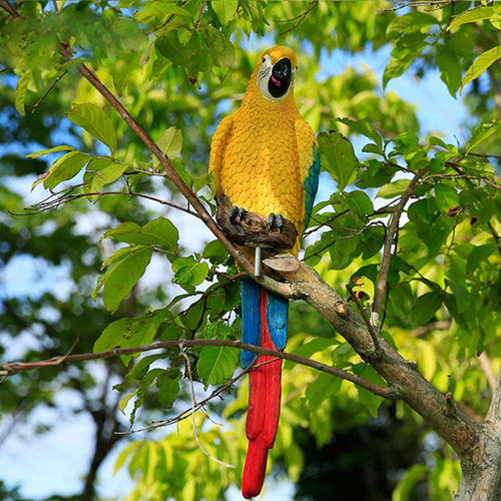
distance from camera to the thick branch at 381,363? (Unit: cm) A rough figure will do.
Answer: 95 cm.
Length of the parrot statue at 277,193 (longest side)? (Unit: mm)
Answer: 461 mm, roughly.
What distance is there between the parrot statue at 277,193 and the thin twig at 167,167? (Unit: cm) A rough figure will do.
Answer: roughly 13 cm
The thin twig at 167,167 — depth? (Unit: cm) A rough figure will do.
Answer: It's about 97 cm away.
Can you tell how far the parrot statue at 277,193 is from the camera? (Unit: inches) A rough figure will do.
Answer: The parrot statue at 277,193 sits about 41 in away.
